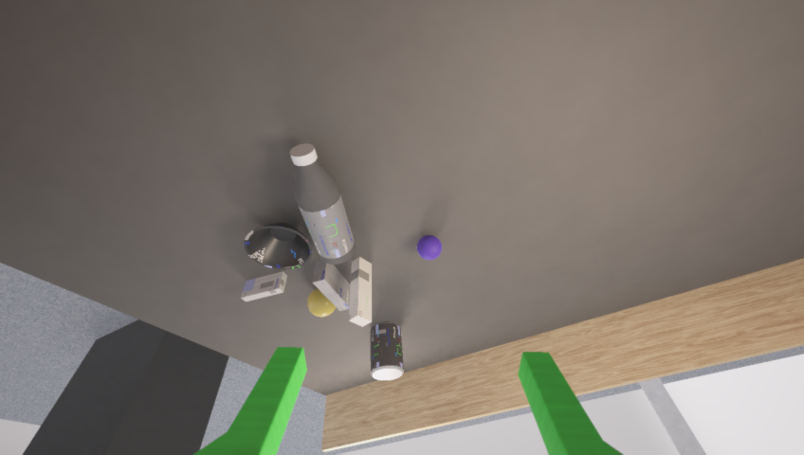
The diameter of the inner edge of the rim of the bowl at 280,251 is 94 millimeters.
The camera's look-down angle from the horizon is 45°.
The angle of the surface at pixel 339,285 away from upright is 0°.
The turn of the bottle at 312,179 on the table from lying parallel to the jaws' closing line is 85°.
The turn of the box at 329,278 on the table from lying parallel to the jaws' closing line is 71°.
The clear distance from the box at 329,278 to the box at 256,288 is 70 millimeters.
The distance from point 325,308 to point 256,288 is 131 millimeters.
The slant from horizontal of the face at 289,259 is 53°.
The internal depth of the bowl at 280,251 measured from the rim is 35 millimeters.
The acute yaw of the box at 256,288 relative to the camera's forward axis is 77°.
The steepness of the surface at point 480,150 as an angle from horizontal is 0°.
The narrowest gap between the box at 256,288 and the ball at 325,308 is 53 millimeters.
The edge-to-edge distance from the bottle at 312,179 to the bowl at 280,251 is 5 millimeters.
